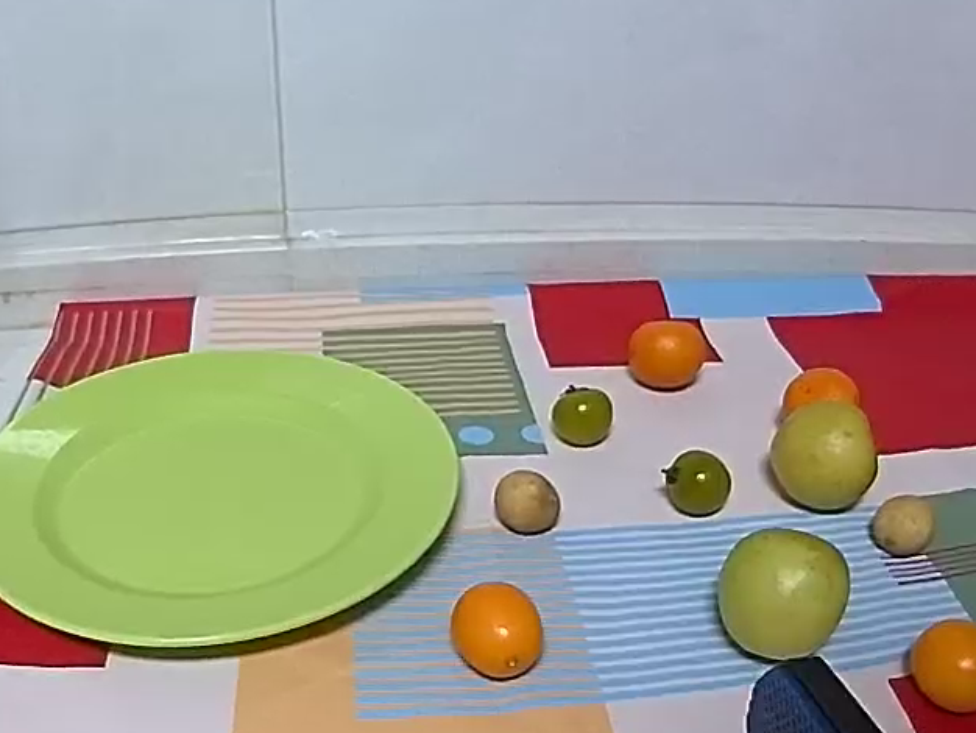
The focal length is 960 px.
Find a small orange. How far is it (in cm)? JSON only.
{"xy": [499, 637], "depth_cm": 31.9}
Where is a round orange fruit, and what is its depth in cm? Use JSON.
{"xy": [663, 354], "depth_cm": 49.0}
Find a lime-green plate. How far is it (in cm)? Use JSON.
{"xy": [195, 496], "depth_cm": 42.3}
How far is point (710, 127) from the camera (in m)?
0.569
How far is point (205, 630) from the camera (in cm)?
32.9
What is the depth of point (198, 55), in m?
0.540
